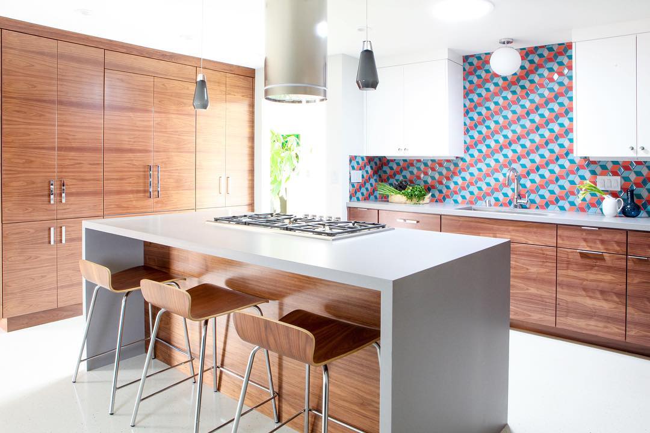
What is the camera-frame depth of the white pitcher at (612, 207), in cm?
354.1
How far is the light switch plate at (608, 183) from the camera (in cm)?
372.5
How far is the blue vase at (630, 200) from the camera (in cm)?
349.6
